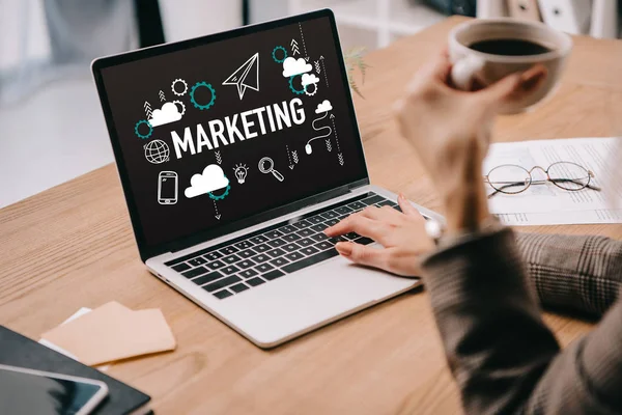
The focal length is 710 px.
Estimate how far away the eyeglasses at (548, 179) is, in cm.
118.0
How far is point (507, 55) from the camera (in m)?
0.718
